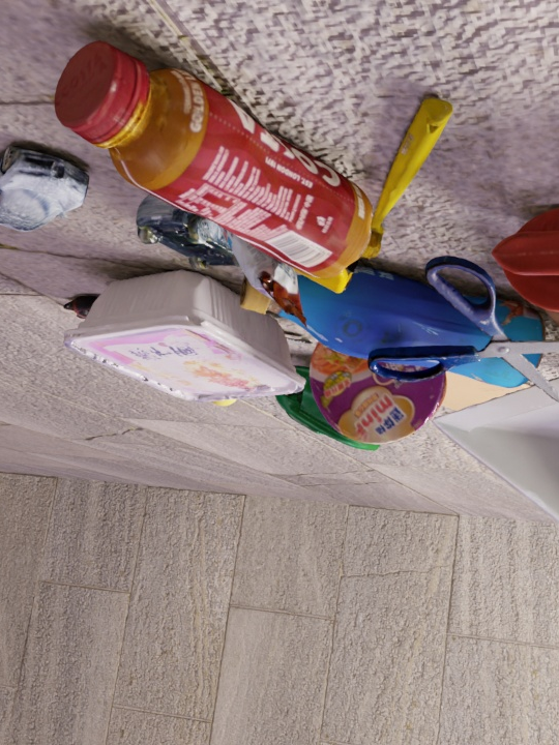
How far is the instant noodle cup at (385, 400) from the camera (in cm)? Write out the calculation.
Edge pixels: (308, 376), (440, 406)
Real span ≈ 11.4 cm
Span in pixels = sqrt((440 - 308)^2 + (406 - 376)^2) = 135 px
Focal length ≈ 950 px
Depth = focal length * real span / span in pixels = 950 * 11.4 / 135 = 80.2 cm
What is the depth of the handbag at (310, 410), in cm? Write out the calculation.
Edge pixels: (296, 366), (373, 450)
Real span ≈ 12.1 cm
Span in pixels = sqrt((373 - 296)^2 + (450 - 366)^2) = 114 px
Depth = focal length * real span / span in pixels = 950 * 12.1 / 114 = 100.8 cm
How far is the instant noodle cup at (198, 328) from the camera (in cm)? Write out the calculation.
Edge pixels: (99, 296), (303, 386)
Real span ≈ 18.5 cm
Span in pixels = sqrt((303 - 99)^2 + (386 - 296)^2) = 223 px
Depth = focal length * real span / span in pixels = 950 * 18.5 / 223 = 78.8 cm
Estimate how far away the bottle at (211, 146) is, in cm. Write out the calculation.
Edge pixels: (63, 70), (364, 250)
Real span ≈ 17.1 cm
Span in pixels = sqrt((364 - 63)^2 + (250 - 70)^2) = 351 px
Depth = focal length * real span / span in pixels = 950 * 17.1 / 351 = 46.3 cm
